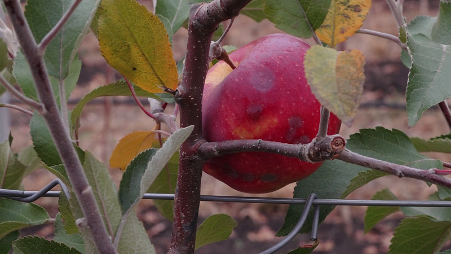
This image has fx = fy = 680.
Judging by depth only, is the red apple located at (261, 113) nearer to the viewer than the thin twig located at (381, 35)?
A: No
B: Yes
B
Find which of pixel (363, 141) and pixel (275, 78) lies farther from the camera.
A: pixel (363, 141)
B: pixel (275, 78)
A
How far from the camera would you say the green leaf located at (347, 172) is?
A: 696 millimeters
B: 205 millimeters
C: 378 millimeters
C
